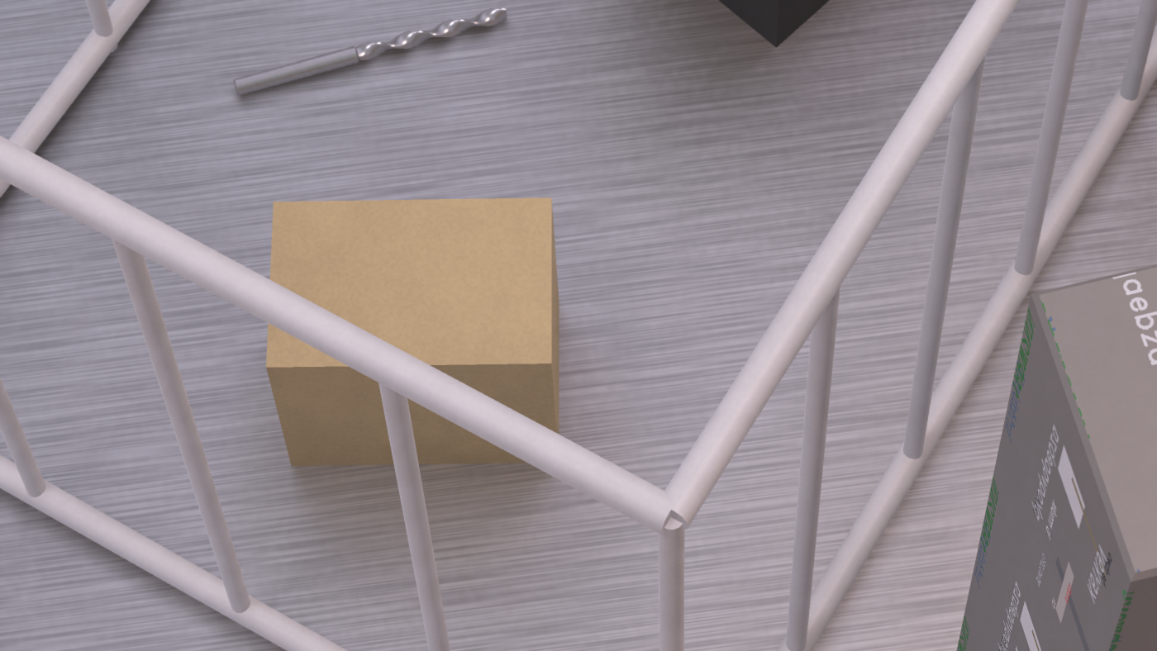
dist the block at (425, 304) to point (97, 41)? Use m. 0.113 m
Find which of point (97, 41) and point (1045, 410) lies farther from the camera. Point (97, 41)
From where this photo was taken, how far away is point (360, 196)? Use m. 0.671 m
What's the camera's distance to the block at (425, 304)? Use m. 0.611 m
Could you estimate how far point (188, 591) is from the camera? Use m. 0.629 m
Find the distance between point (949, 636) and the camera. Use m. 0.626 m
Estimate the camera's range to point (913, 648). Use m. 0.625 m
